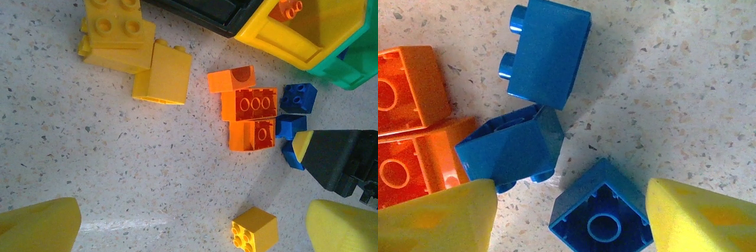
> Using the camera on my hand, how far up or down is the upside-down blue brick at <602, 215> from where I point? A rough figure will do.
down: 21 millimeters
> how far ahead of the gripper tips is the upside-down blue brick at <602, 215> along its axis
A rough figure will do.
about 7 millimeters
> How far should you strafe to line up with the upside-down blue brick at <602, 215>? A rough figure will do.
right: 14 millimeters
